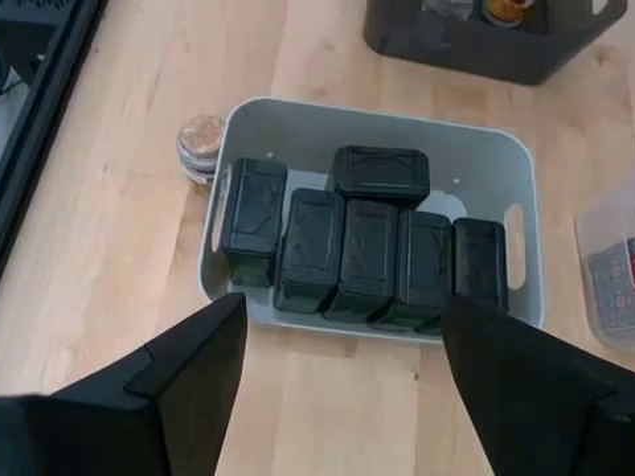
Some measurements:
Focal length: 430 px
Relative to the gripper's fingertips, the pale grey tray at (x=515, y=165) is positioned 12.6 cm to the right, 0.7 cm up and 18.5 cm forward.
